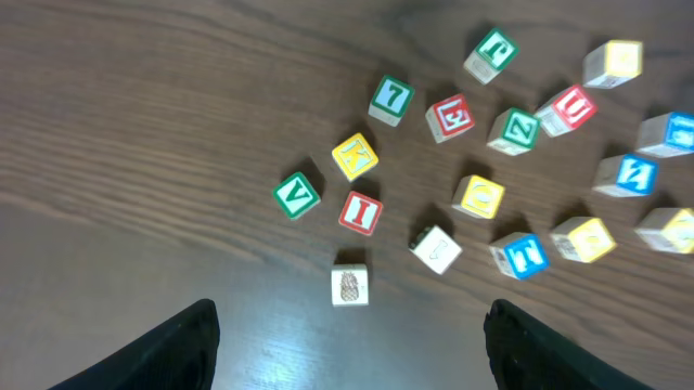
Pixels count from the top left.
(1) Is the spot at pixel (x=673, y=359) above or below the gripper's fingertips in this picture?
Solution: Below
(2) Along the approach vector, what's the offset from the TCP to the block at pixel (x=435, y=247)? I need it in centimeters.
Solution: 17.8 cm
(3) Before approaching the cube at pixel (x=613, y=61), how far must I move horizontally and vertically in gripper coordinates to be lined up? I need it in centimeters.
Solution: Right: 23.4 cm; up: 4.3 cm
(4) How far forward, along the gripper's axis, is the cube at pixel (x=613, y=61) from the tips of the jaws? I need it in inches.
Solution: 10.2 in
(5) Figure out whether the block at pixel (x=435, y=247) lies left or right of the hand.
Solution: Right
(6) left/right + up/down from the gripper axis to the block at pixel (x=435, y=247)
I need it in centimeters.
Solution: Right: 7.3 cm; down: 9.9 cm
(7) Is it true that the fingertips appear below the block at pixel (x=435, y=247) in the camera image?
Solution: Yes
